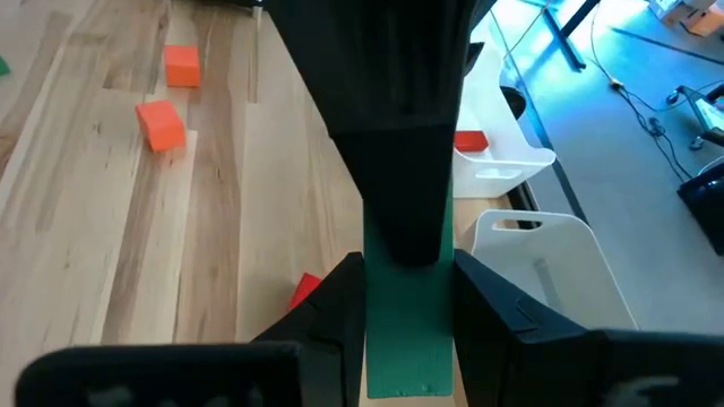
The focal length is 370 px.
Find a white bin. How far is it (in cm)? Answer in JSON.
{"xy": [546, 258], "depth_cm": 39.9}
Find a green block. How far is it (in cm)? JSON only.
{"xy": [408, 289], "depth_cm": 9.5}
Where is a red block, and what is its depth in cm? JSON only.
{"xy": [471, 141], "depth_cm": 47.0}
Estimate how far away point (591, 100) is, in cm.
264.4
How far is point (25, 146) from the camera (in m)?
0.297
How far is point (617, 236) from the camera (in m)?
1.947
